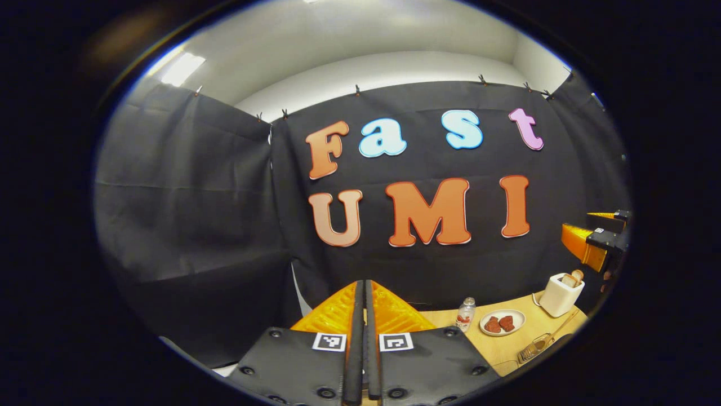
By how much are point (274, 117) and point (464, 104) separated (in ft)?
4.262

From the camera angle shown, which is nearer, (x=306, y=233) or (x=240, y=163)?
(x=240, y=163)

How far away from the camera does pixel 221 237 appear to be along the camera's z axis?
627 mm

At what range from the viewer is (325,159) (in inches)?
36.72

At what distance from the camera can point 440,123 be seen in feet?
2.267

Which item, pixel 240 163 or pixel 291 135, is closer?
pixel 240 163

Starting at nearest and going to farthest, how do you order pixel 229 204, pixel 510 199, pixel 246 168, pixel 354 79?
pixel 510 199, pixel 229 204, pixel 246 168, pixel 354 79

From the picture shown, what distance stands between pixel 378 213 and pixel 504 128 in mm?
753

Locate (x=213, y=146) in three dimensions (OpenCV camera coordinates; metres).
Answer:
(-0.756, -0.333, 0.645)

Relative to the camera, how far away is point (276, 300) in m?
0.810

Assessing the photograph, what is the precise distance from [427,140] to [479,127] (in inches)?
10.27

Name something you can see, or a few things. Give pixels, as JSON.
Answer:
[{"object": "white chopstick holder", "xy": [559, 296]}, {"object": "spoon", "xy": [534, 350]}]

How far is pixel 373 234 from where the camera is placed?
32.17 inches

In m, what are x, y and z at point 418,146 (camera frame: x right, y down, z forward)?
(0.253, -0.289, 0.736)

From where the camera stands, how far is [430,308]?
2.223 ft

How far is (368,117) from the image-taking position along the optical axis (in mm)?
846

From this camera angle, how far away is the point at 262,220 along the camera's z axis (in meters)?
0.908

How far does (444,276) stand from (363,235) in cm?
43.5
